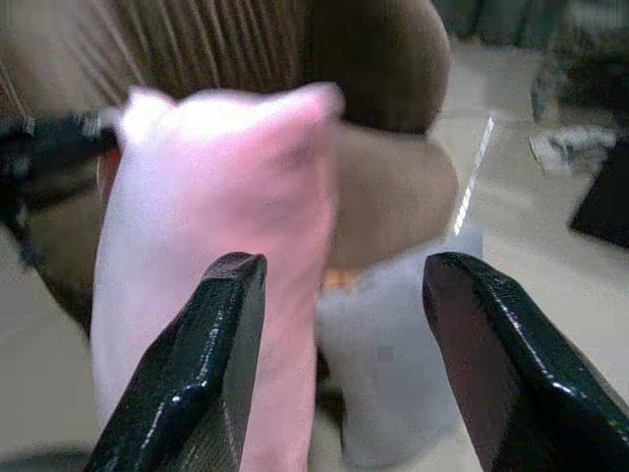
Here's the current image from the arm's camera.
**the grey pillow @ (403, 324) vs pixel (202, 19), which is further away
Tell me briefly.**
Pixel (202, 19) is farther.

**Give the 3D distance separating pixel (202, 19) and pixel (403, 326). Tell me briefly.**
Somewhere around 27.1 in.

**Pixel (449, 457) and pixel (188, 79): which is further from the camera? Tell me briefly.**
Probably pixel (188, 79).

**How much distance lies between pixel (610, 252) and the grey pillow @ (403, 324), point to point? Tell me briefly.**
That's roughly 35.4 in.

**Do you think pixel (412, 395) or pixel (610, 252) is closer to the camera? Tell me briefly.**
pixel (412, 395)

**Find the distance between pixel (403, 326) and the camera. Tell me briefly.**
The camera is 19.5 in from pixel (403, 326).

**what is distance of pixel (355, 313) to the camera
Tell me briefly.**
That's 18.7 in.

